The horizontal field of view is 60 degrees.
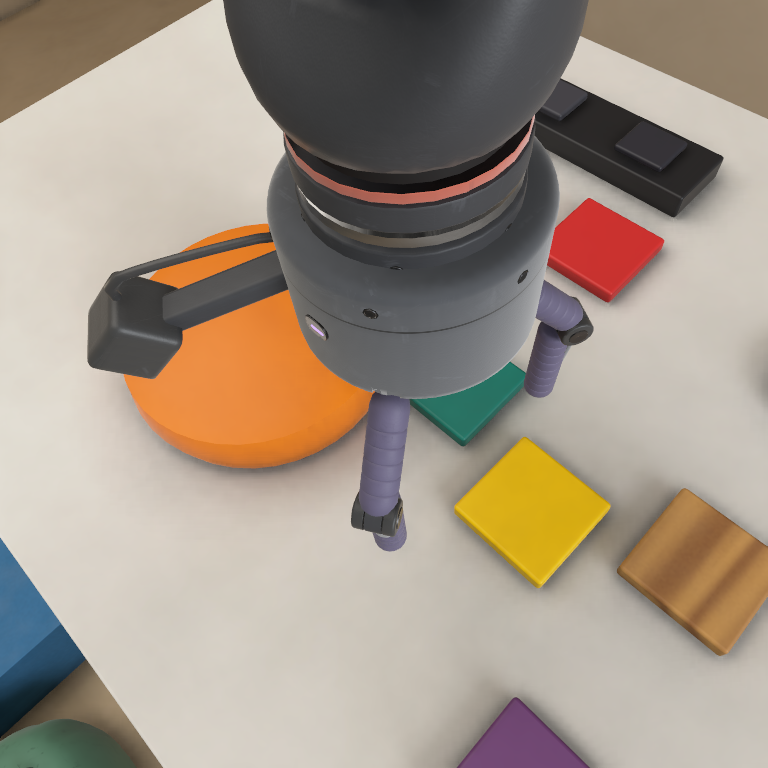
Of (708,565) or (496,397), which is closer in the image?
(708,565)

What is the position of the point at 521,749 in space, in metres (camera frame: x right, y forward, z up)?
(0.057, 0.271, -0.150)

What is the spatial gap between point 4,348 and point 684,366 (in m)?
0.41

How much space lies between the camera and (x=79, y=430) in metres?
0.38

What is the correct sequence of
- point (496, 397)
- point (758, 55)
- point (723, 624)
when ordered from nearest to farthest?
point (723, 624), point (496, 397), point (758, 55)

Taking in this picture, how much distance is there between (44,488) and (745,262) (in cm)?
42.8

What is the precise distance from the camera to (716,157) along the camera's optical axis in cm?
42.3

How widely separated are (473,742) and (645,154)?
0.36 m

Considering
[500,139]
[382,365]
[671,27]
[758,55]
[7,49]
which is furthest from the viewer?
[7,49]

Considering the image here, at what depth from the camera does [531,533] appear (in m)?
0.32

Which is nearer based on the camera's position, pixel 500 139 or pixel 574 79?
pixel 500 139

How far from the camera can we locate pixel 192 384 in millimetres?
344

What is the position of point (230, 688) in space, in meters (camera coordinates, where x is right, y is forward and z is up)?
(-0.070, 0.300, -0.139)

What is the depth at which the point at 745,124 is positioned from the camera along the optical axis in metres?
0.46

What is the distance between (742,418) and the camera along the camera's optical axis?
1.146ft

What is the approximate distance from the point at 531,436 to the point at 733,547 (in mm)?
107

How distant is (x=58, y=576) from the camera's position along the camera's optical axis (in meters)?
0.33

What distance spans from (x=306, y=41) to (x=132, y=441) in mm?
289

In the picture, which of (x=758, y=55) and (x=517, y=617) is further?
(x=758, y=55)

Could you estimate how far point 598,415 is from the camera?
356 mm

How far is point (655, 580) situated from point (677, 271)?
19.5 centimetres

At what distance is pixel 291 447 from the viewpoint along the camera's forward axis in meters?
0.34

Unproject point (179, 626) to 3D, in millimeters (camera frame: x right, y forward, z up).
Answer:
(-98, 316, -116)
